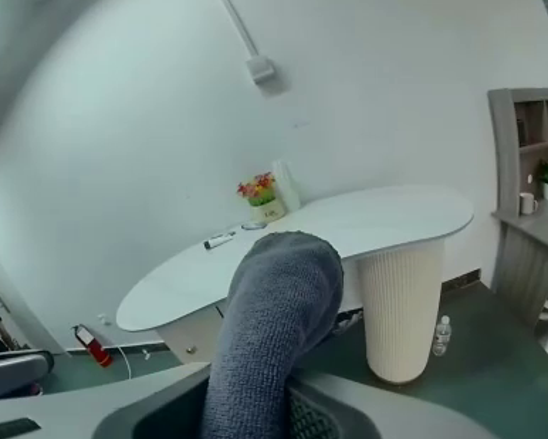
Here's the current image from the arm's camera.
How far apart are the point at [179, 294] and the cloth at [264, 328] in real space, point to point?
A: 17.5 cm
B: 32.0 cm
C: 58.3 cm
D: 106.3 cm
C: 58.3 cm
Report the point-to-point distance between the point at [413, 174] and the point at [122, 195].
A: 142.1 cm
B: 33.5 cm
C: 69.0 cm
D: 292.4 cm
A: 142.1 cm
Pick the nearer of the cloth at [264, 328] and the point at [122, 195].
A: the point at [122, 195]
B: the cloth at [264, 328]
B: the cloth at [264, 328]
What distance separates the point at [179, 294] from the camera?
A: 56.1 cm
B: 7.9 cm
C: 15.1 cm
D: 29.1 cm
A: 56.1 cm
